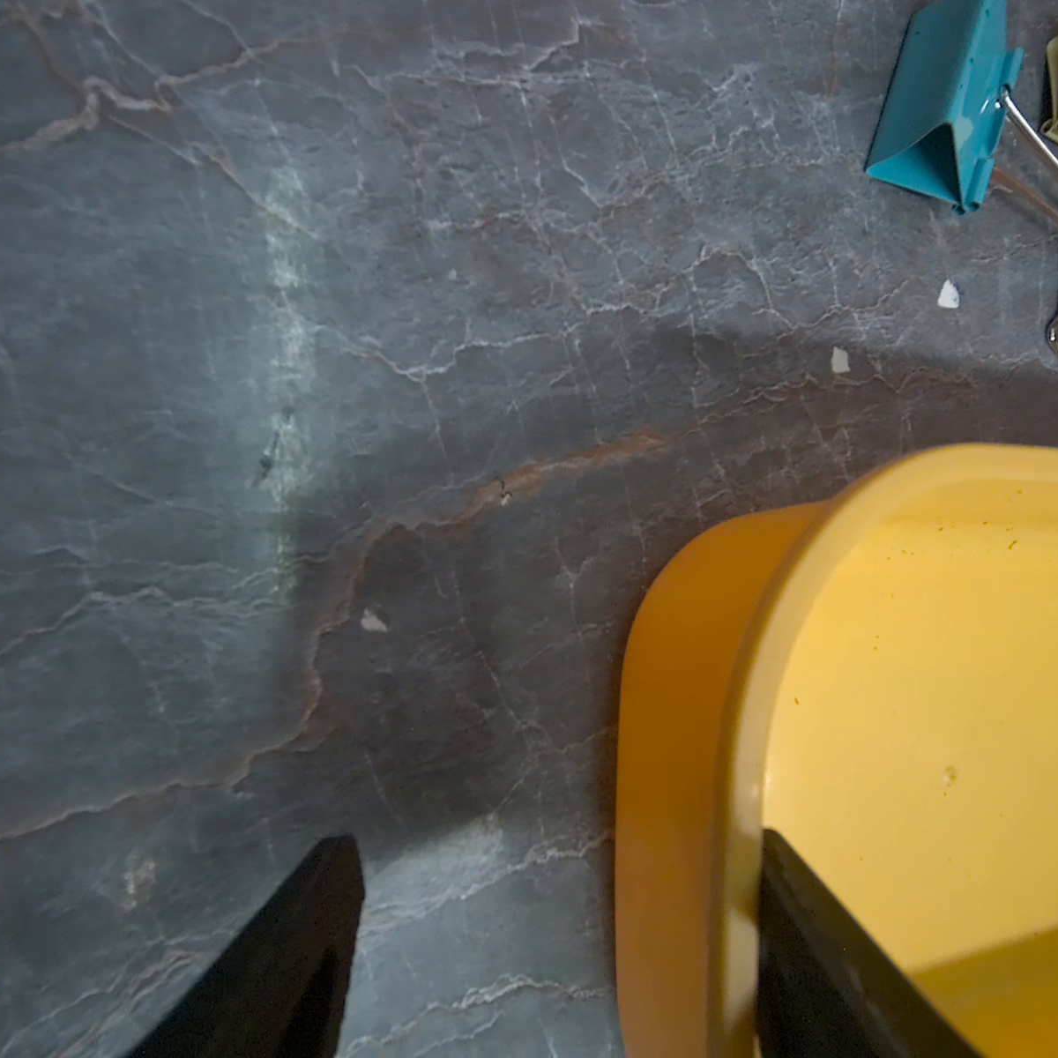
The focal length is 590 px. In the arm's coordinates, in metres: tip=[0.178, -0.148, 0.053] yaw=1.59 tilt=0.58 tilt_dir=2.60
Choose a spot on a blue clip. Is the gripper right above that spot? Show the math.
Blue clip: at (957, 68)
Where the gripper would land: (485, 759)
Offset right in the picture ≈ 0.124 m
Offset up in the picture ≈ 0.165 m
Picture right, in the arm's axes = (cos(yaw), sin(yaw)) = (cos(1.59), sin(1.59)) = (-0.019, 1.000)
Picture up, in the arm's axes = (-sin(yaw), cos(yaw)) = (-1.000, -0.019)
Move = offset right · picture right + offset up · picture up = 0.124 · (-0.019, 1.000) + 0.165 · (-1.000, -0.019) = (-0.167, 0.121) m
New position = tip + move = (0.178, -0.148) + (-0.167, 0.121) = (0.011, -0.027) m
Length of the move = √((-0.167)² + 0.121²) = 0.206 m
Lined up (within 0.02 m)? 0.206 ≥ 0.02, so no
